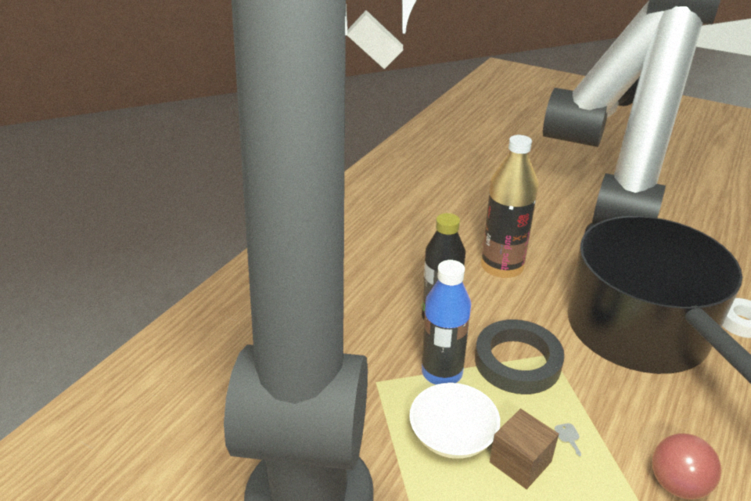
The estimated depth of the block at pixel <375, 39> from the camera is 0.914m.
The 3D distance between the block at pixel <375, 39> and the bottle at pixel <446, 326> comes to 0.416m.
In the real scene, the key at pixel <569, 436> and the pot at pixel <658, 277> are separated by 0.340m, point to point.
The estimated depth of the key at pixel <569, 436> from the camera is 0.766m.
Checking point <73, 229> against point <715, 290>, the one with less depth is point <715, 290>.
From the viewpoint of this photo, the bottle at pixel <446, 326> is 0.771m away.
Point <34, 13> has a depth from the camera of 3.247m.
